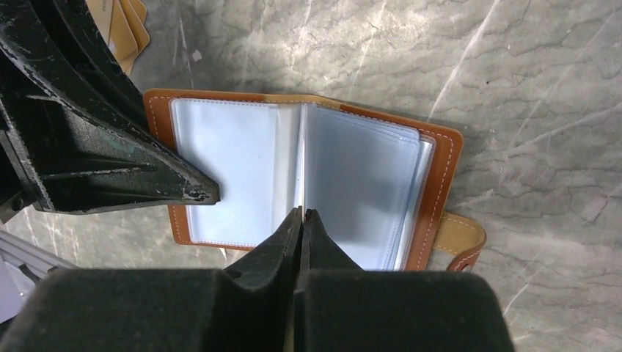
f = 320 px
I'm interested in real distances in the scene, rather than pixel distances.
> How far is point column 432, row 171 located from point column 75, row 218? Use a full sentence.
A straight line from point column 432, row 171 to point column 75, row 218 would be 0.40 m long.
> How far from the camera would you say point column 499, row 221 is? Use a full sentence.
The depth of point column 499, row 221 is 0.15 m.
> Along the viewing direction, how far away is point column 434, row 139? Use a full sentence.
Point column 434, row 139 appears at a camera distance of 0.14 m.
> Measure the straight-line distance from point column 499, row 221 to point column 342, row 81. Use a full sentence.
The estimated distance from point column 342, row 81 to point column 499, row 221 is 0.10 m.
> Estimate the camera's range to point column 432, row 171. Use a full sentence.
From where the picture was taken, point column 432, row 171 is about 0.14 m away.
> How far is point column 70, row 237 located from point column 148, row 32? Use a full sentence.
From point column 70, row 237 to point column 148, row 32 it is 0.32 m.
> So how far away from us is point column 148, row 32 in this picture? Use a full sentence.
The image puts point column 148, row 32 at a depth of 0.20 m.
